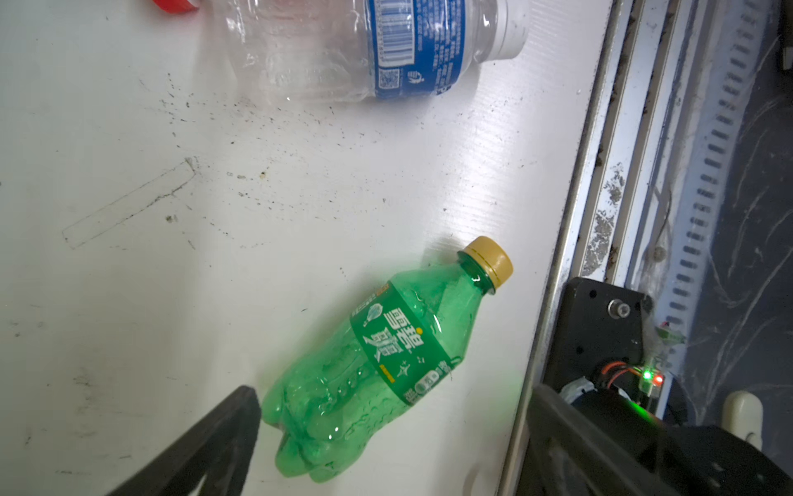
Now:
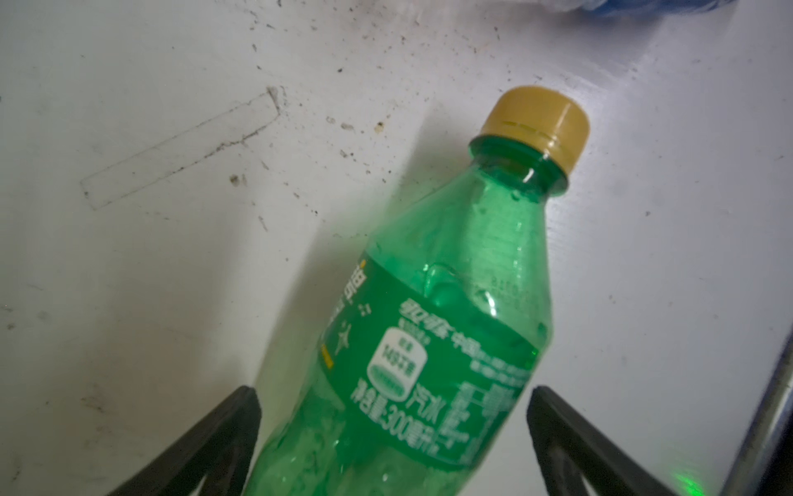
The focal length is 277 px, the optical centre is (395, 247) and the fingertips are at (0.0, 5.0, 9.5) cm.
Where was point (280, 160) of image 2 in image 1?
[198, 202]
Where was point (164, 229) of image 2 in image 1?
[124, 256]
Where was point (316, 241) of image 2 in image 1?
[229, 252]
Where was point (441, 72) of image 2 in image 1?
[299, 137]
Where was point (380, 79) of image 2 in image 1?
[260, 145]
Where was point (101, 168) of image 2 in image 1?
[76, 221]
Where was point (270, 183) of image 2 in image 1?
[193, 218]
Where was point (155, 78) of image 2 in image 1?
[108, 159]
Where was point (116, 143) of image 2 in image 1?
[84, 204]
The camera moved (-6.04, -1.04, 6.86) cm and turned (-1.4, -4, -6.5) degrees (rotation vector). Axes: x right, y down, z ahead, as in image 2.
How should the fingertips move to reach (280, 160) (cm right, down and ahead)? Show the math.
Same point in image 1: (198, 202)
Lens distortion: small
With the camera's turn undone = (198, 202) rotated by (1.4, 4, 6.5) degrees = (231, 177)
Shift in x = 231 − 280 = -49 px
Pixels from centre = 231 − 395 = -164 px
Depth = (focal length × move right − pixels from centre × move ahead) ÷ shift = (277 × (-6.04) − (-164) × 6.86) ÷ (-49) = (-1673.08 − (-1125.04)) ÷ (-49) = -548.04 ÷ (-49) = 11.2 cm
Right of the camera ≈ -4.7 cm
Down from the camera ≈ -3.3 cm
Offset = (right, down, depth) − fingertips = (-4.7, -3.3, 11.2) − (0.0, 5.0, 9.5) = (-4.7, -8.3, 1.7) cm
Between the fingers? no
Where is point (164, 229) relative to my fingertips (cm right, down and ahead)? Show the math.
Same point in image 1: (124, 256)
Lens distortion: small
With the camera's turn undone = (124, 256) rotated by (1.4, 4, 6.5) degrees = (160, 221)
Shift in y = 221 − 229 = -8 px, too small to triangulate
Estimated depth ≈ 11.3 cm
Right of the camera = (x − centre x) × depth ÷ focal length = (164 − 395) × 11.3 ÷ 277 = -9.4 cm
Down from the camera = (y − centre y) × depth ÷ focal length = (229 − 247) × 11.3 ÷ 277 = -0.7 cm
Offset = (right, down, depth) − fingertips = (-9.4, -0.7, 11.3) − (0.0, 5.0, 9.5) = (-9.4, -5.7, 1.8) cm
Between the fingers? no
